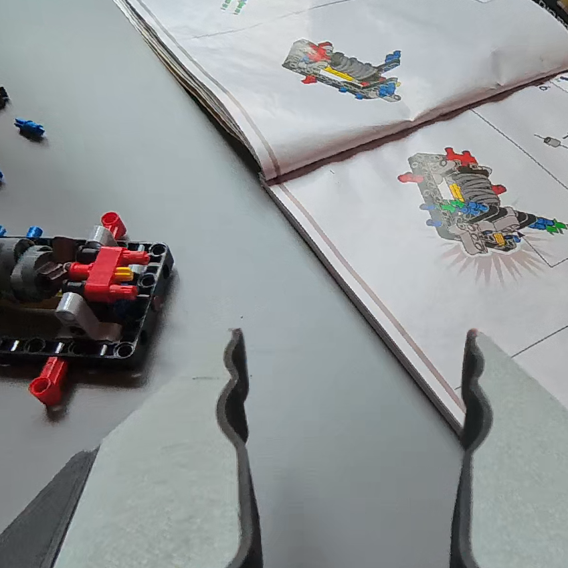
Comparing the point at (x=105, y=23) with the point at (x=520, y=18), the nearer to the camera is the point at (x=520, y=18).
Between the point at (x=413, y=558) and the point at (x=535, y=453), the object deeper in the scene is the point at (x=413, y=558).
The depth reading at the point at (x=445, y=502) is 157 millimeters.
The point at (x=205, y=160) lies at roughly 279 millimeters from the camera.
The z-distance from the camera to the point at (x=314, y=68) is 313 millimeters.
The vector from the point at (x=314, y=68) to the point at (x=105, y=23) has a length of 135 millimeters.
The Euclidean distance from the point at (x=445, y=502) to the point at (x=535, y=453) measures 86 millimeters.
